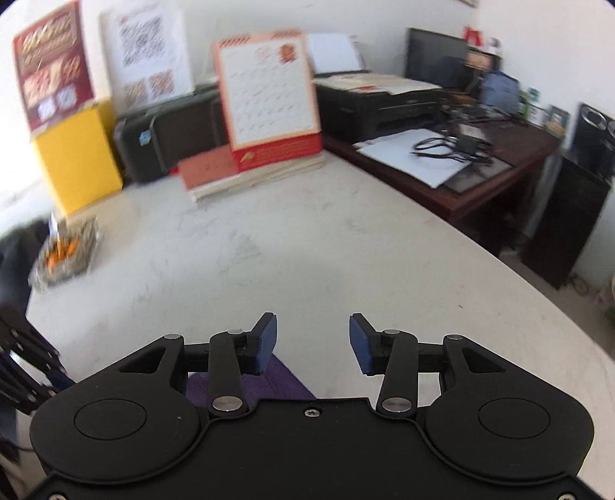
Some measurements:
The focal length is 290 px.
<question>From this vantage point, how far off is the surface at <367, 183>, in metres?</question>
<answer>0.514 metres.</answer>
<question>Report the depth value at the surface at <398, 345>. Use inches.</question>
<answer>3.5 inches.</answer>
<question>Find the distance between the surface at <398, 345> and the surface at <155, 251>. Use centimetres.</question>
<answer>42.4 centimetres.</answer>
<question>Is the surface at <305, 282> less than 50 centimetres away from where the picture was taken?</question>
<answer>Yep.</answer>
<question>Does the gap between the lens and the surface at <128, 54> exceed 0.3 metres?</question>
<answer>Yep.</answer>
